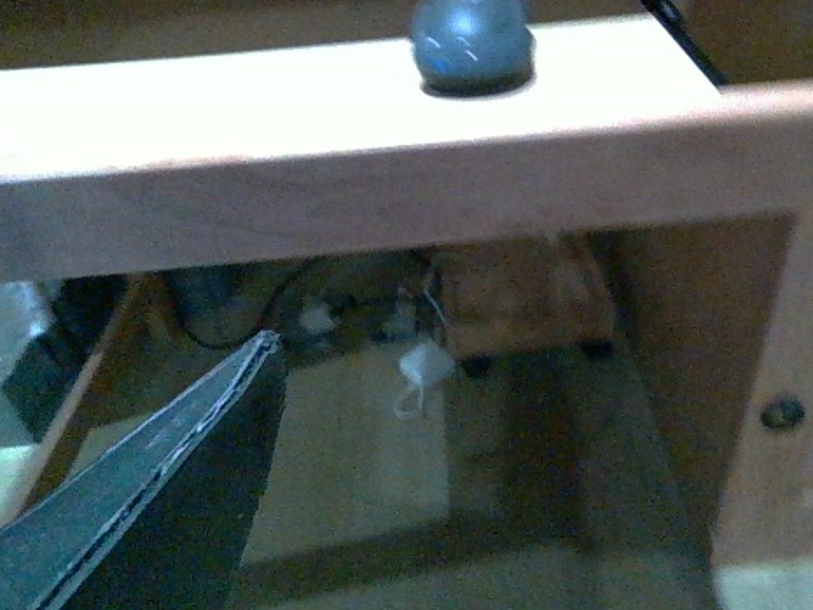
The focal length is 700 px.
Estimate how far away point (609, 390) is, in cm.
100.1
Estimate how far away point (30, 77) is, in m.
0.349
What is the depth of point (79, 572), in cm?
6.1
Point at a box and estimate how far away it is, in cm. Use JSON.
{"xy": [514, 292], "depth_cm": 107.4}
